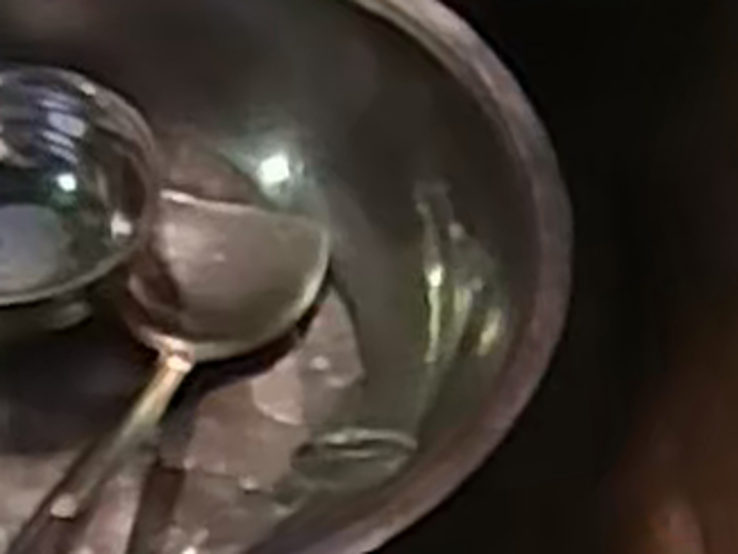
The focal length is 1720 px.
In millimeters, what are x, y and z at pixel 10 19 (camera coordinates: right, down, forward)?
(-178, -128, 850)

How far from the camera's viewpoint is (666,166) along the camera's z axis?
965 millimetres

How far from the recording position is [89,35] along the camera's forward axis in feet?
2.808

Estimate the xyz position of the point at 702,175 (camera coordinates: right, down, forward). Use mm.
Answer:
(185, -56, 965)

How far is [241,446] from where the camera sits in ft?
2.439

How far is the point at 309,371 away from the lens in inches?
30.42

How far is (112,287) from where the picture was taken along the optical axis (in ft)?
2.420

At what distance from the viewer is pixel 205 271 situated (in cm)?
81.8

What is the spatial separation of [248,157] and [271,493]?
17.4cm

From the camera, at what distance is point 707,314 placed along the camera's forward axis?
100.3 cm

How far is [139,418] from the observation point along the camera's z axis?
28.48 inches

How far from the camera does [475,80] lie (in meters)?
0.742

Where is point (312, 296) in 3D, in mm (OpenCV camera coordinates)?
(-26, 9, 786)

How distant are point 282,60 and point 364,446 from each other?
223mm
